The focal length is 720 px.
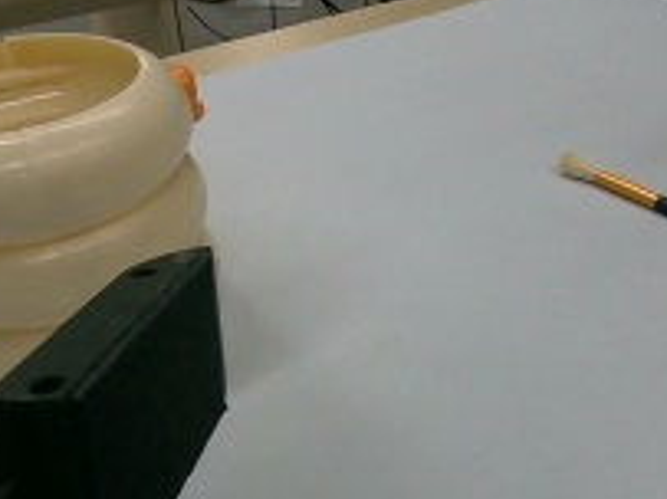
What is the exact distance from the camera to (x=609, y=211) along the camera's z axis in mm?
341

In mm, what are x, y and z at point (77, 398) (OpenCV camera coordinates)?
(-23, 13, 68)

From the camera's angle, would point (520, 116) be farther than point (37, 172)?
Yes

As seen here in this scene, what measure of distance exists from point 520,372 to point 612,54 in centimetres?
33.8

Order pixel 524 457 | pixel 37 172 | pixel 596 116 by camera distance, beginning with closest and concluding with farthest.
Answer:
1. pixel 37 172
2. pixel 524 457
3. pixel 596 116

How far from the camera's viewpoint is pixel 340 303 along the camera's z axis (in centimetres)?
29.5

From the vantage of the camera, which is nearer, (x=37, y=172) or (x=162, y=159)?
(x=37, y=172)

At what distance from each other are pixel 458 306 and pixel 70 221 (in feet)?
0.489

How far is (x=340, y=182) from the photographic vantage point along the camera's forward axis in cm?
37.4

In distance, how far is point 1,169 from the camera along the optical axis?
204 mm

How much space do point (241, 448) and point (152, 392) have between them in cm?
16.4

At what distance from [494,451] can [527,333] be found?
6.0cm

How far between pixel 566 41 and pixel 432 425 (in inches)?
15.20

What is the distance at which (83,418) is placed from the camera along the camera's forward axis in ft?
0.226

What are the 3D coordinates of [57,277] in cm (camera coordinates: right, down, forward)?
(-8.0, 0.8, 22.4)

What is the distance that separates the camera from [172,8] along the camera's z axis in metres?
1.701

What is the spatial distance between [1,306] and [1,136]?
5.2 centimetres

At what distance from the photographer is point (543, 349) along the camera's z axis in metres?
0.267

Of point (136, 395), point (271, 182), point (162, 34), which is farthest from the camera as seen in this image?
point (162, 34)

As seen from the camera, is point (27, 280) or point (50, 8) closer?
point (27, 280)

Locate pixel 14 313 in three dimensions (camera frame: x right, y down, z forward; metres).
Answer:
(-0.094, 0.019, 0.228)

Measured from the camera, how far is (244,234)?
339 millimetres

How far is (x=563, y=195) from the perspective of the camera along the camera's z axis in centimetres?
35.3
